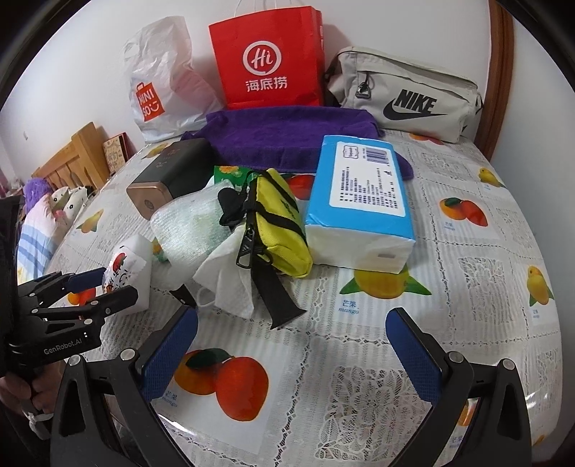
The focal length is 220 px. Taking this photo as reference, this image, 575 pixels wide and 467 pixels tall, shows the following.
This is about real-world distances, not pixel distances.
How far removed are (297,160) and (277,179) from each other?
0.302ft

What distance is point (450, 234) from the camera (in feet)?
0.709

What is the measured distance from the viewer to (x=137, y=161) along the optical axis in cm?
42.6

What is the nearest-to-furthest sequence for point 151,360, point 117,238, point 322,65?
1. point 151,360
2. point 117,238
3. point 322,65

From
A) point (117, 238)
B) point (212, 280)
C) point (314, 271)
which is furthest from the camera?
point (117, 238)

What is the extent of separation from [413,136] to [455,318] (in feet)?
1.274

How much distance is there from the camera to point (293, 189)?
11.04 inches

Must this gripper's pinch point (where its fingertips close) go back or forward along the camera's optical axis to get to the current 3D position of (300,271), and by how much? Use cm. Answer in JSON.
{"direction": "forward", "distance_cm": 5.0}

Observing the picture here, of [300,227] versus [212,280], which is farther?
[300,227]

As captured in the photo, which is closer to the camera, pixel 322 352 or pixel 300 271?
pixel 322 352

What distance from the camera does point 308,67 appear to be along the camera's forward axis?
345 mm

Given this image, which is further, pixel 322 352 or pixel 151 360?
pixel 322 352

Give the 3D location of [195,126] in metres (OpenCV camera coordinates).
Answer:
(-0.235, -0.286, 0.447)

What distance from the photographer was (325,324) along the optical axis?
169 millimetres

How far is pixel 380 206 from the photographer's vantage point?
0.169 meters

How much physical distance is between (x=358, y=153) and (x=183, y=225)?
0.633 feet

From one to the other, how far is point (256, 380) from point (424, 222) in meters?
0.242

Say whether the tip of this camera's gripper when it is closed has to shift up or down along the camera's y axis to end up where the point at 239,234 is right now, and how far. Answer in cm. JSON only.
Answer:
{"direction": "up", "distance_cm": 4.4}

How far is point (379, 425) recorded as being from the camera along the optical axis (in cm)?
11.1

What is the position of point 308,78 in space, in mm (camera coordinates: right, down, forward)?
(33, -346, 365)

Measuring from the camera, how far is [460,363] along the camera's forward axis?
2.17 inches

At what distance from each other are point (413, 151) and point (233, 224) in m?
0.349

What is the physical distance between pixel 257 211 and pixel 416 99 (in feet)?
1.374

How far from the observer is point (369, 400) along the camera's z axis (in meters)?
0.125

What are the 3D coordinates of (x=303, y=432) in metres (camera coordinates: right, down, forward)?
(0.008, 0.133, 0.115)

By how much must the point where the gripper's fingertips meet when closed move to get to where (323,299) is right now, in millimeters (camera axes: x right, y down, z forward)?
(25, 11, 55)

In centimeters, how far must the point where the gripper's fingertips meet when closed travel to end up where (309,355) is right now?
5.7
